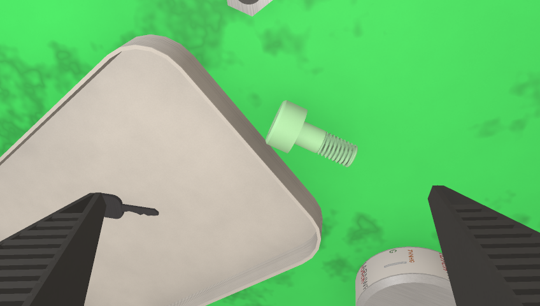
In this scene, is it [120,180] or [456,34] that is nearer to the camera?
[456,34]

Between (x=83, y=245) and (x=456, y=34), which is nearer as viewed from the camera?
(x=83, y=245)

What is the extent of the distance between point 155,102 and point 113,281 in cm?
20.5

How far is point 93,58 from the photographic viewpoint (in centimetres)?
27.2

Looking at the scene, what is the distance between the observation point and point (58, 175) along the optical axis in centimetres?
32.8

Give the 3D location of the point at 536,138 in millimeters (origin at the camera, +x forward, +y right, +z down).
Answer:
(250, 164, -9)

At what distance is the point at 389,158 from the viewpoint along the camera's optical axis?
27.5 cm

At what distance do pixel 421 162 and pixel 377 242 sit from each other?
0.255 ft

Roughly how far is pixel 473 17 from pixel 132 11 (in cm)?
19.8

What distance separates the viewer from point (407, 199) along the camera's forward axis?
0.950 feet

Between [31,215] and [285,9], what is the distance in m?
0.287

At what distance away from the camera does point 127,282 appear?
386 mm

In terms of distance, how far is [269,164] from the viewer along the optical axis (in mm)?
271

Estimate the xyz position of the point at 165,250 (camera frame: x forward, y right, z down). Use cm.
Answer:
(35.4, -9.1, 8.5)

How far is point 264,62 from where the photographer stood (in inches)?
9.99

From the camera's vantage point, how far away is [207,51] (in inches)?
10.08

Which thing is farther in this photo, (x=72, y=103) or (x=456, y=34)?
(x=72, y=103)
